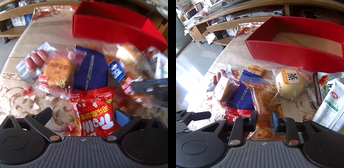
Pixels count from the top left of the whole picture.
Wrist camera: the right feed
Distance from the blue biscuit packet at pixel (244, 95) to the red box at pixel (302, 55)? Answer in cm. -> 15.5 centimetres
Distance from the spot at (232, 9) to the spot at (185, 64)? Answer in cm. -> 163.9 centimetres
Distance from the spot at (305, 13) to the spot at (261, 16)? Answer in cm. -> 20.5 centimetres
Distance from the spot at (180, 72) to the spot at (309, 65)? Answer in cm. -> 197.0 centimetres
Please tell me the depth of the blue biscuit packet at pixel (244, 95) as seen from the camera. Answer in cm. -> 22.0 centimetres
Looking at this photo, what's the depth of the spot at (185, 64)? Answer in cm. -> 146.0 centimetres
